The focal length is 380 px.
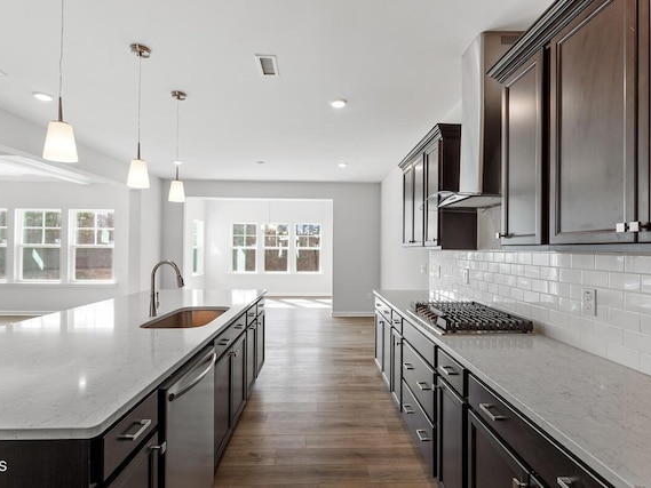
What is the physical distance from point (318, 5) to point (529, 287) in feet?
6.62

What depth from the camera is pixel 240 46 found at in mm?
2547

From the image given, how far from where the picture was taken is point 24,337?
1.88m

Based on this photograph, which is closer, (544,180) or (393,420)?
(544,180)

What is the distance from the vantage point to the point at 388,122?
160 inches

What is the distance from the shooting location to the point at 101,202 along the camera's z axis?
7828 millimetres

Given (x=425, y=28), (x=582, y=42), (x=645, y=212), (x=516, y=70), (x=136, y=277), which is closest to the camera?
(x=645, y=212)

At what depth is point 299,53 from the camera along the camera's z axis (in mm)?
2620

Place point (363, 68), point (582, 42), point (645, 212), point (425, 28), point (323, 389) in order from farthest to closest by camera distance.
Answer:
point (323, 389), point (363, 68), point (425, 28), point (582, 42), point (645, 212)

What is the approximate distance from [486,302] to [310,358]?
8.35ft

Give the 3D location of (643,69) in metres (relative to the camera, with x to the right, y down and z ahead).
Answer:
(0.92, -0.51, 1.06)

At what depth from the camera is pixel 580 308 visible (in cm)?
176

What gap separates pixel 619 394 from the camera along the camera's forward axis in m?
1.21

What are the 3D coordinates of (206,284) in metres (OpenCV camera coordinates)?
(-3.25, 1.10, 10.35)

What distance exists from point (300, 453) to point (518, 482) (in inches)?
67.3

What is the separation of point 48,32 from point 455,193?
2790 millimetres

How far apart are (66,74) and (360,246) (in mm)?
5584

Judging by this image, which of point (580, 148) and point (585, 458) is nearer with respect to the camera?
point (585, 458)

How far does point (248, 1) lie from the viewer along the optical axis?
2083mm

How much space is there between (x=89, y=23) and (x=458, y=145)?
261 centimetres

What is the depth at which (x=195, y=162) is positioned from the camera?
6.09 metres

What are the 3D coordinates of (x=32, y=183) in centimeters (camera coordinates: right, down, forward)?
(-595, -123, 778)

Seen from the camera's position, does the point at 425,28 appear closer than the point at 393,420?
Yes
